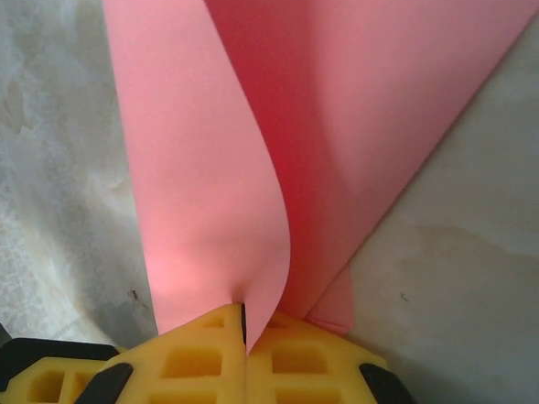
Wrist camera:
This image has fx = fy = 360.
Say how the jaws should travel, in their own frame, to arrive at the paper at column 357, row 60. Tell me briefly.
0.017 m to the right, 0.066 m up and 0.009 m back.
